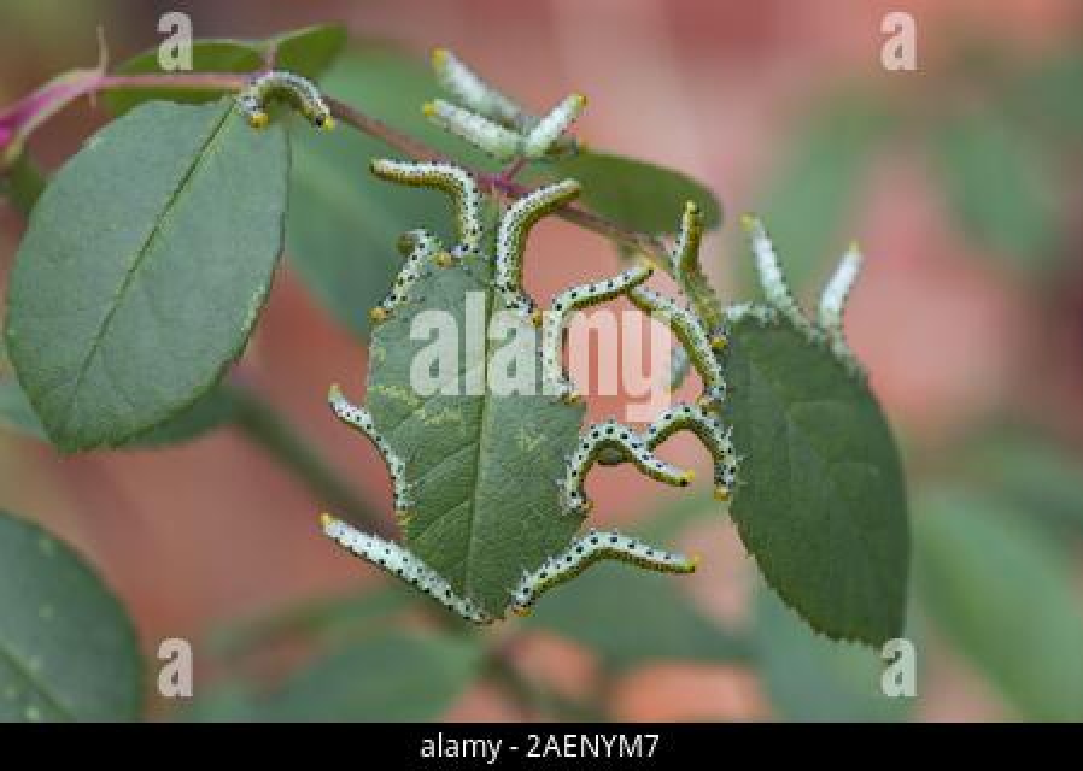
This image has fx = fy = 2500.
Q1. Which one's nearer, the chewed leaf at <816, 483> or the spot at pixel <382, 244>? Use a full sentence.
A1. When the chewed leaf at <816, 483> and the spot at pixel <382, 244> are compared by distance to the camera, the closer is the chewed leaf at <816, 483>.

Q2. Depth estimate for the green leaf at <471, 444>, please. Roughly is fine. Use a full sentence.
A2. The green leaf at <471, 444> is at a depth of 24 cm.

Q3. So how far is the spot at pixel <466, 384> from the chewed leaf at <816, 483>? Roughly is fine. Use a full sentence.
A3. The distance from the spot at pixel <466, 384> to the chewed leaf at <816, 483> is 5 cm.

Q4. Let me know the depth of the spot at pixel <466, 384>. Roughly is fine. Use a full sentence.
A4. The scene depth at the spot at pixel <466, 384> is 24 cm.

Q5. depth from camera for the spot at pixel <259, 196>
Roughly is fine. Use a full sentence.
A5. The range from the camera to the spot at pixel <259, 196> is 26 cm.

Q6. Estimate the camera's range to the spot at pixel <235, 271>. Roughly is fine. Use a full sentence.
A6. The distance between the lens and the spot at pixel <235, 271> is 25 cm.

